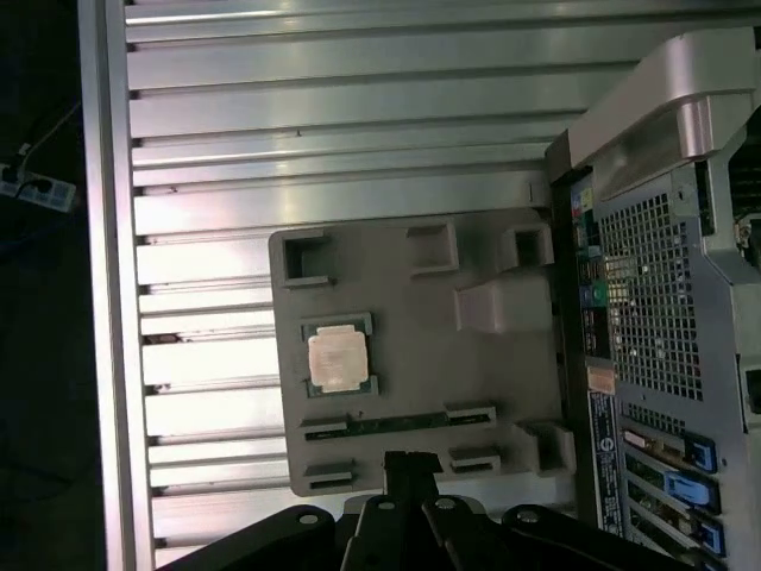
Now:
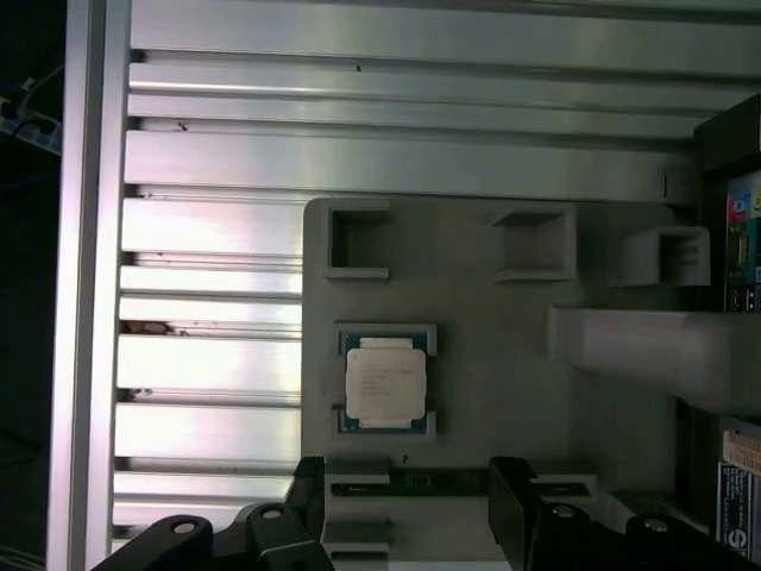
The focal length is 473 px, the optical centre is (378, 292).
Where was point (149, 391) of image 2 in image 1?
[168, 386]
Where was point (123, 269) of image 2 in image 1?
[140, 298]
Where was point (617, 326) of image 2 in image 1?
[477, 296]
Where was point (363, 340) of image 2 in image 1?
[319, 330]
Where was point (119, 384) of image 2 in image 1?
[146, 383]
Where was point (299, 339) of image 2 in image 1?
[274, 334]
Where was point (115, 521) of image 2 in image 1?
[153, 484]
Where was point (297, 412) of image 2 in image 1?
[278, 388]
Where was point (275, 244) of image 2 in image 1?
[250, 268]
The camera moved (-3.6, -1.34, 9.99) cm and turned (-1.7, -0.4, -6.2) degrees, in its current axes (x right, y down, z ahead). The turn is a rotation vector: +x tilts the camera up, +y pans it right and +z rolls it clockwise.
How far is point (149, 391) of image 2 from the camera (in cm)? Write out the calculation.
Same point in image 1: (168, 386)
Lens distortion: small
Corrected for the turn = (168, 386) rotated by (1.7, 0.4, 6.2) degrees = (165, 348)
Parallax in y = 348 - 391 = -43 px
Pixels from centre = 348 - 292 = 56 px
Depth = (focal length × move down - pixels from centre × move ahead) / parallax = (473 × (-1.34) - 56 × 9.99) / (-43) = (-633.82 - 559.44) / (-43) = -1193.26 / (-43) = 27.8 cm
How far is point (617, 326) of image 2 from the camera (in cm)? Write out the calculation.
Same point in image 1: (477, 296)
Lens distortion: small
Corrected for the turn = (477, 296) rotated by (1.7, 0.4, 6.2) degrees = (480, 293)
Parallax in x = 480 - 617 = -137 px
Pixels from centre = 480 - 378 = 102 px
Depth = (focal length × move right - pixels from centre × move ahead) / parallax = (473 × (-3.6) - 102 × 9.99) / (-137) = (-1702.8 - 1018.98) / (-137) = -2721.78 / (-137) = 19.9 cm
